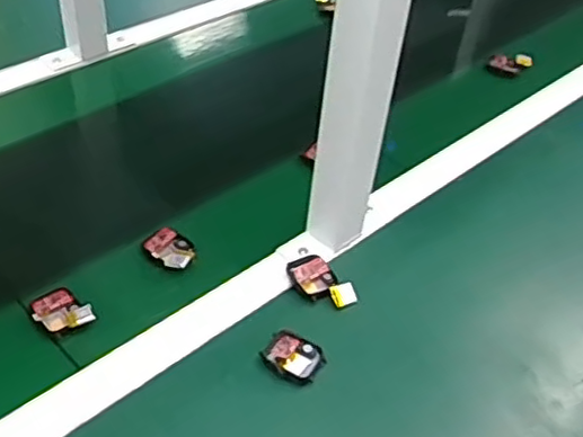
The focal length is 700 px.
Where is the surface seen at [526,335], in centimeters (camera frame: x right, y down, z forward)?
(20.3, 10.1, 61.4)

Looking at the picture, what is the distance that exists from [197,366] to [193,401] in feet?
0.092

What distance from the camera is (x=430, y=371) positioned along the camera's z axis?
573mm

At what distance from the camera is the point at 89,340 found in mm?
565

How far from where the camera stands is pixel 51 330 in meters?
0.561

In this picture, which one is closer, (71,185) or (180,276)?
(180,276)

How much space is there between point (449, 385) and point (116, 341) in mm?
273

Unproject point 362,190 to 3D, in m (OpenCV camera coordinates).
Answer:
(0.062, -0.024, 0.616)

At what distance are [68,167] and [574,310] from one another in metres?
0.553

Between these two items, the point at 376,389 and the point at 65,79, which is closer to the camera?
the point at 376,389

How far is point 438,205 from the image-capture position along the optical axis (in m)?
0.853

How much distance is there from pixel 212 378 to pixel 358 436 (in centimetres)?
11.8

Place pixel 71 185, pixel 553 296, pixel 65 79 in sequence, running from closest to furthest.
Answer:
pixel 553 296 < pixel 71 185 < pixel 65 79

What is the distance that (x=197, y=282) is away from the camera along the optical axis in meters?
0.615

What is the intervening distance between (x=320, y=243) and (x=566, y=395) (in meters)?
0.239

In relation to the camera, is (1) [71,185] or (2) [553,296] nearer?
(2) [553,296]

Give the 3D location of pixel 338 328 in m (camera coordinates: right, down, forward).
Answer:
(0.039, 0.091, 0.578)

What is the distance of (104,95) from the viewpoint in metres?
0.926

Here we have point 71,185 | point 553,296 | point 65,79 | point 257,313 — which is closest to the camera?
point 257,313

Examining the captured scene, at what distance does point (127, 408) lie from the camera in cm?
52.2

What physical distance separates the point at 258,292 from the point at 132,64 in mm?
458

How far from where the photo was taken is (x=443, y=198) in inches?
33.53

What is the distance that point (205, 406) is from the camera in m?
0.527
